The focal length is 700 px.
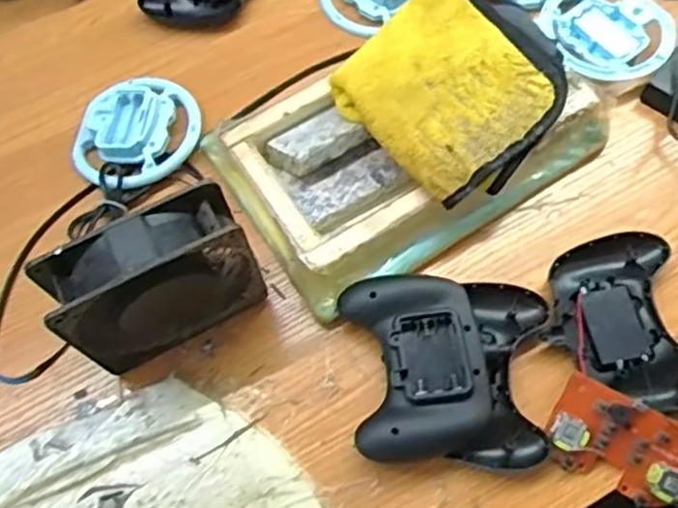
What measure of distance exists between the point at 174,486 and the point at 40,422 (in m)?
0.102

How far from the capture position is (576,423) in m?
0.434

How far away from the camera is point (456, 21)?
1.696ft

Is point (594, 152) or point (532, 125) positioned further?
point (594, 152)

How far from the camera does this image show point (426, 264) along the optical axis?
1.652 feet

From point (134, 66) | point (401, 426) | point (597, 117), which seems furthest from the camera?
point (134, 66)

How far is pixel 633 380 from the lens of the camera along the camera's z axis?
1.494ft

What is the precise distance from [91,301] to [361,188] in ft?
0.695

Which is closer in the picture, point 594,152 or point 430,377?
point 430,377

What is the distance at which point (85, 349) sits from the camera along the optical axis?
0.425 m

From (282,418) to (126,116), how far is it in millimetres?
263

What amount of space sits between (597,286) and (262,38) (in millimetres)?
347

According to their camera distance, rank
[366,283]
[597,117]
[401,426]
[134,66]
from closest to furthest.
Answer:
[401,426]
[366,283]
[597,117]
[134,66]

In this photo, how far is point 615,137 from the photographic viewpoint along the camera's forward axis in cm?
54.9

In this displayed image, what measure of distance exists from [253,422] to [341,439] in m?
0.060

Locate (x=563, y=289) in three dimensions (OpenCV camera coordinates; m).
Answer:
(0.155, 0.025, 0.482)

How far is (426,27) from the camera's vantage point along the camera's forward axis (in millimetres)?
514

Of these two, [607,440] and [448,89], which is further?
[448,89]

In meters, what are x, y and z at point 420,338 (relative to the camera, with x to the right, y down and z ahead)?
(0.054, 0.056, 0.457)

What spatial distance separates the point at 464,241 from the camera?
0.510m

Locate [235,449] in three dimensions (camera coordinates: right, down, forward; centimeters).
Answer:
(-6.8, 12.8, 45.4)

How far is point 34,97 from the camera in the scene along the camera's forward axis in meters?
0.575

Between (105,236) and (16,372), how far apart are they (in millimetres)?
157
